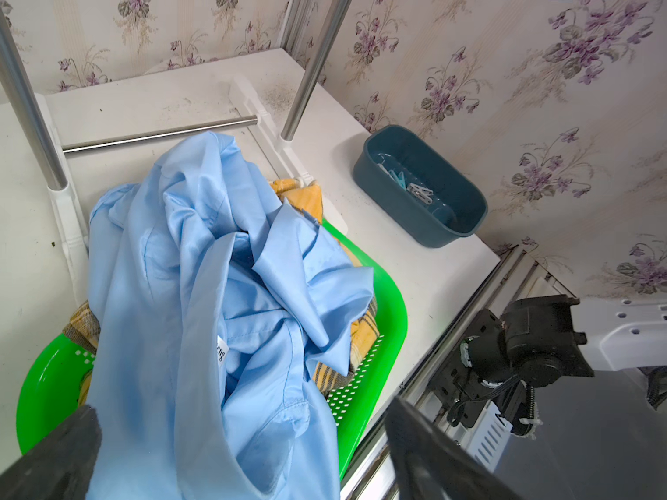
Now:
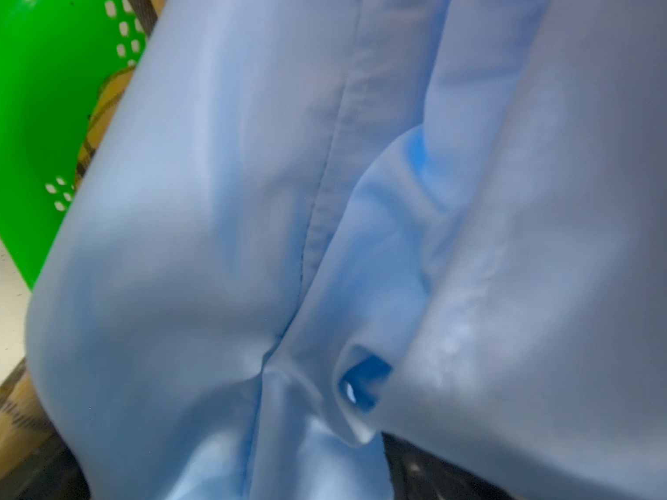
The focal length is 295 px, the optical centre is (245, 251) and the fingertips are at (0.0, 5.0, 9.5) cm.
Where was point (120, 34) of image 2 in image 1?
[84, 356]
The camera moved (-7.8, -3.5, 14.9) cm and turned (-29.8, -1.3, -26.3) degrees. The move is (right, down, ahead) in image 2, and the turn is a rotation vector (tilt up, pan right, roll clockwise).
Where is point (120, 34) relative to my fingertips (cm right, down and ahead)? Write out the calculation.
Same point in image 1: (84, 356)
Lens distortion: small, but non-square pixels can throw off triangulation
Depth ≈ 12.8 cm
Right of the camera ≈ -5.4 cm
Down from the camera ≈ -8.8 cm
From the fingertips = (right, down, depth) - fingertips = (-5.4, -8.8, 12.8) - (0.0, 5.0, 9.5) = (-5.4, -13.8, 3.3) cm
Is that point where the fingertips would close? no
